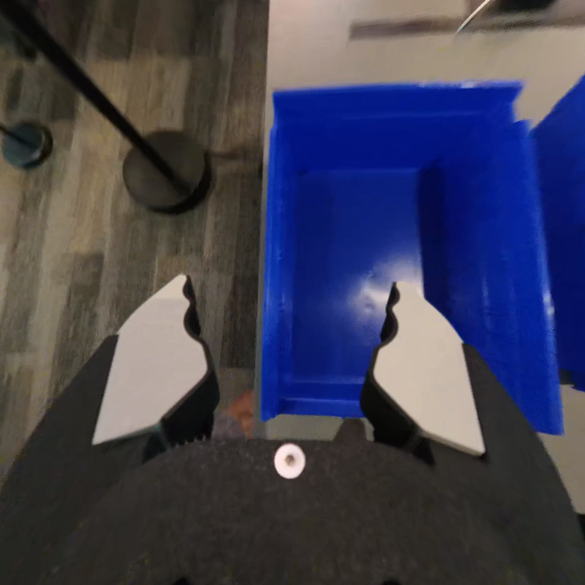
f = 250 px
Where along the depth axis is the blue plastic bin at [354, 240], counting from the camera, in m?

Somewhere near 0.298 meters.

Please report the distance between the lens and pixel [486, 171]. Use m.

About 0.241 meters.

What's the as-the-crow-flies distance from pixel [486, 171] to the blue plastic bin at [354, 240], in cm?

approx 14.0 centimeters

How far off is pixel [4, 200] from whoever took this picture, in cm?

Approximately 118.3 centimeters.

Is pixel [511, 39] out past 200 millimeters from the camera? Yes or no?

yes

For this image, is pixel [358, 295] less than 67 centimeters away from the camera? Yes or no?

yes

